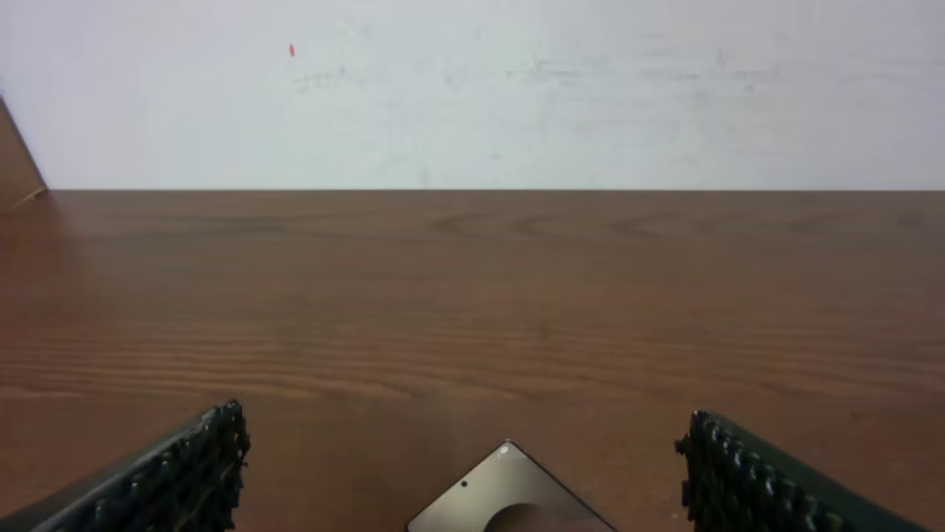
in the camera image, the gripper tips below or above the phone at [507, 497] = above
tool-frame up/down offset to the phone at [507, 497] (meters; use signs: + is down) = 0.15
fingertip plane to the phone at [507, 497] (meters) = 0.10
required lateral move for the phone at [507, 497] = right
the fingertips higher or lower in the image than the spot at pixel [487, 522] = higher
